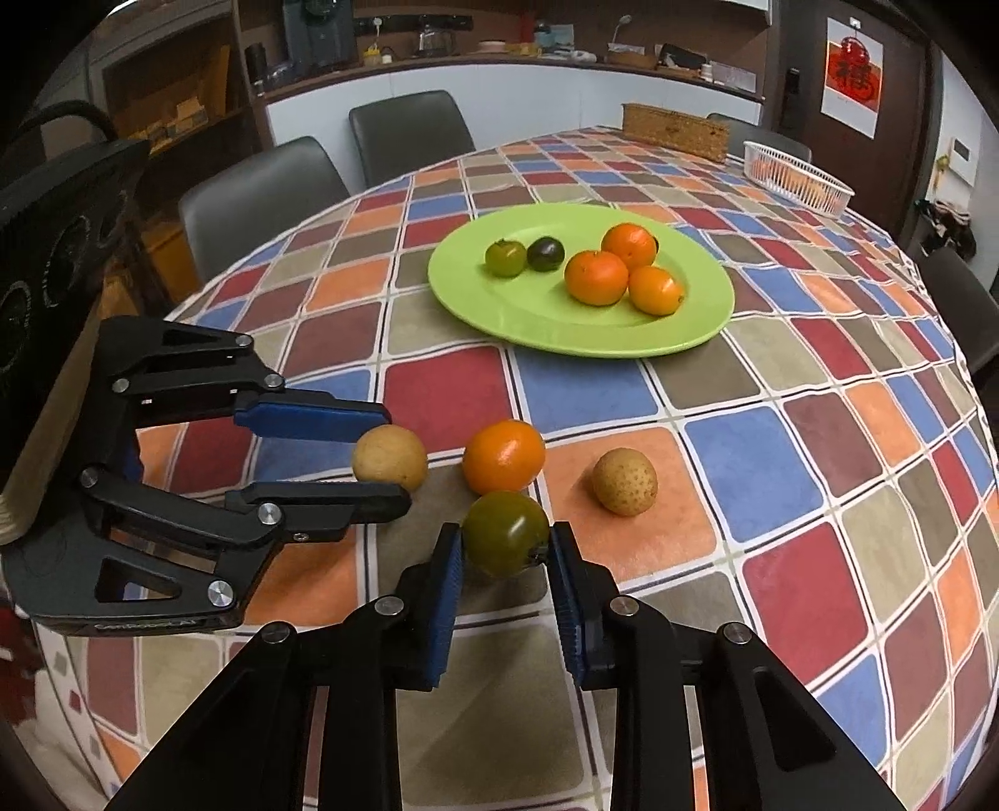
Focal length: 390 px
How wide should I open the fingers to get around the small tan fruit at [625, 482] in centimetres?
2.7cm.
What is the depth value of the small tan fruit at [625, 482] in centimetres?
14.3cm.
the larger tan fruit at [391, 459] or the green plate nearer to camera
The larger tan fruit.
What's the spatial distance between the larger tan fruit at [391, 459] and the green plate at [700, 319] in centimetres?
19.4cm.
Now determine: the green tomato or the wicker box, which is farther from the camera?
The wicker box.
